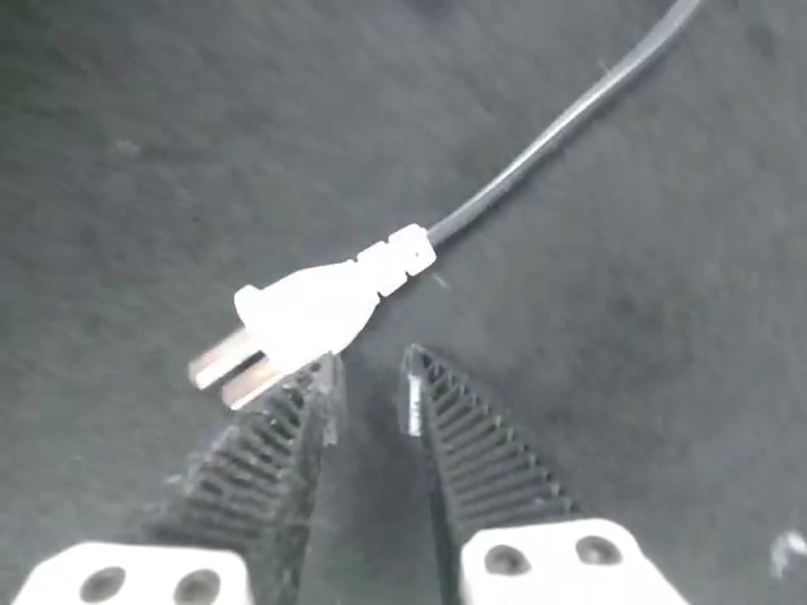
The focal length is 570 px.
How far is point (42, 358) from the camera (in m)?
0.115
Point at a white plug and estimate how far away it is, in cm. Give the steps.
Position in the image: (307, 315)
Endpoints: (190, 375), (429, 242)
Size in the image = √((429 - 190)² + (375 - 242)²) = 274 px
Physical size ≈ 5.8 cm
Depth = focal length × physical size / size in the image = 570 × 5.8 / 274 = 12.1 cm
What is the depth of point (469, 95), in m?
0.119
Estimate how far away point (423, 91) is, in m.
0.117
